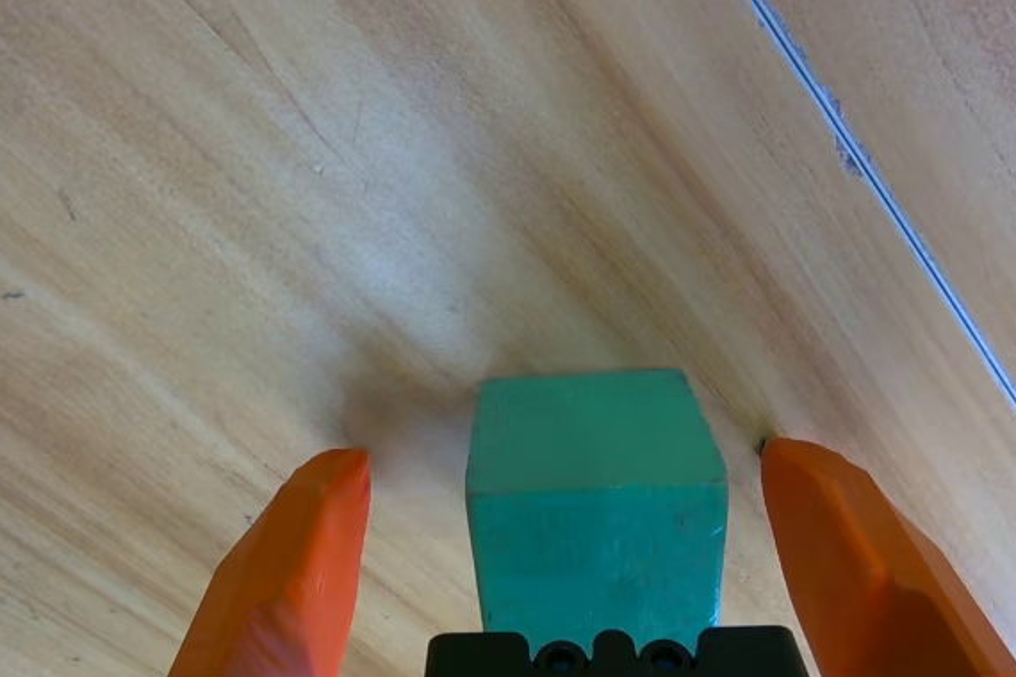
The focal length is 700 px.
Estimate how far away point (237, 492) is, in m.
0.155
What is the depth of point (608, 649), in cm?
8.2
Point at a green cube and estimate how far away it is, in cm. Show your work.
Pixel: (598, 487)
Edges: (469, 516), (728, 504)
Span in the image = sqrt((728 - 469)^2 + (516 - 504)^2) = 259 px
True span ≈ 3.8 cm
Depth = focal length * true span / span in the image = 700 * 3.8 / 259 = 10.3 cm
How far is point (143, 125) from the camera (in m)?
0.118
